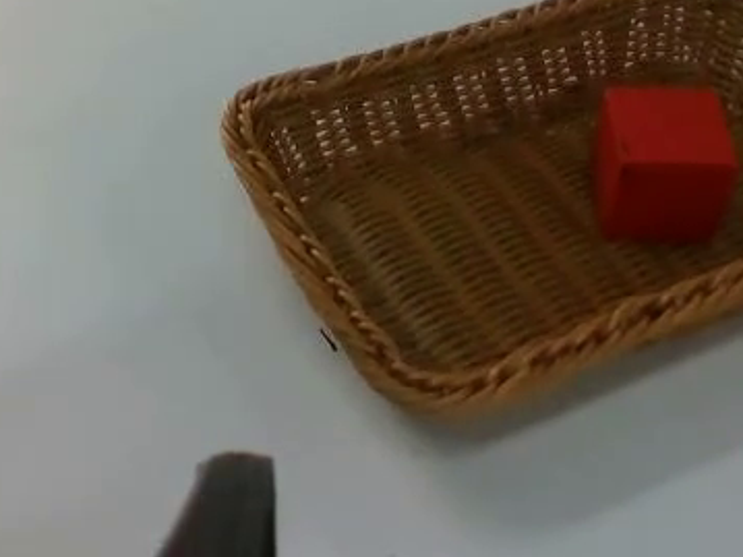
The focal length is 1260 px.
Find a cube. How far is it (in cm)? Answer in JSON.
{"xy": [661, 162], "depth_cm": 53.1}
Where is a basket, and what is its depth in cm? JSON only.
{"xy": [299, 249], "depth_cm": 50.4}
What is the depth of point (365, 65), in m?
0.579
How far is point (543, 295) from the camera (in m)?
0.549
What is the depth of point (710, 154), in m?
0.534
